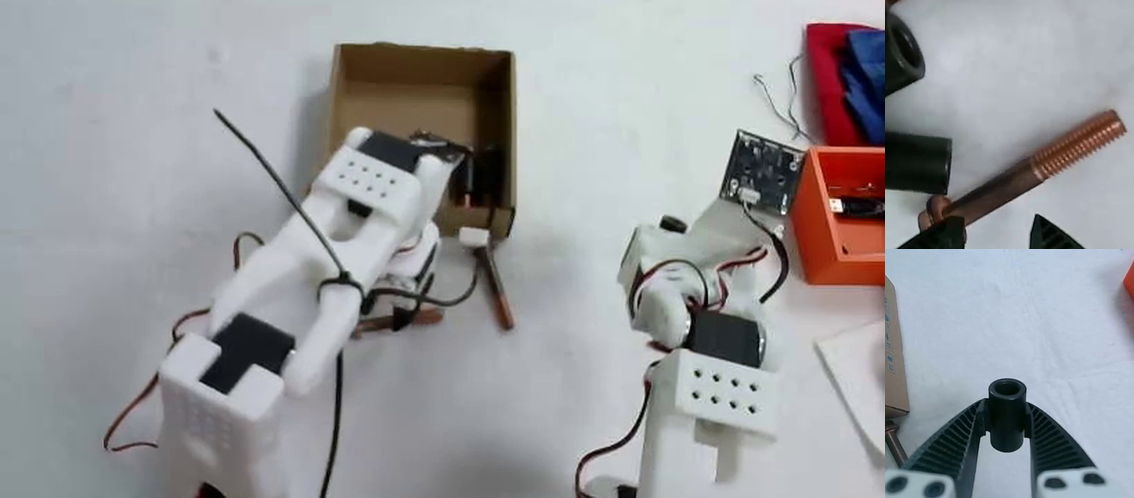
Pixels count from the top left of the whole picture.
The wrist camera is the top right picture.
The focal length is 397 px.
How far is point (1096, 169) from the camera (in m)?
0.143
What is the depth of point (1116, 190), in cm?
14.9
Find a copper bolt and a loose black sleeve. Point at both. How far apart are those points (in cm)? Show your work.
Copper bolt: at (1029, 171), depth ≈ 13.5 cm
Loose black sleeve: at (892, 162), depth ≈ 12.2 cm
Gap across the image ≈ 4.4 cm
Depth gap = 13.5 − 12.2 = 1.3 cm
Total distance = √(gap across the image² + depth gap²) = √(4.4² + 1.3²) = 4.6 cm
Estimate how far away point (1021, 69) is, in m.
0.121
